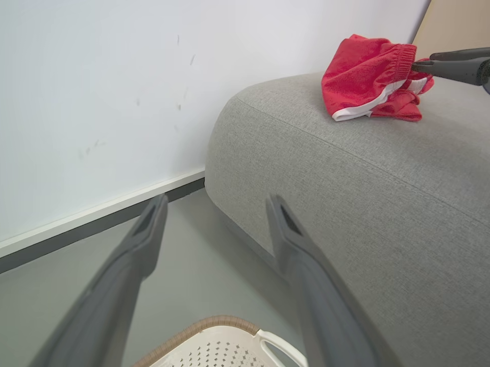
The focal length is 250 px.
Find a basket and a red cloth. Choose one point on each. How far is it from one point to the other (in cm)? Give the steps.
Basket: pixel (222, 342), depth ~ 31.9 cm
Red cloth: pixel (371, 85), depth ~ 31.3 cm
Difference across the image ~ 38.8 cm
Depth difference = 31.9 - 31.3 = 0.6 cm
Distance = sqrt(difference across the image**2 + depth difference**2) = sqrt(38.8**2 + 0.6**2) = 38.8 cm
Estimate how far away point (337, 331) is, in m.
0.061
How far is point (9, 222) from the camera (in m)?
0.416
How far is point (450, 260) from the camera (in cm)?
24.4
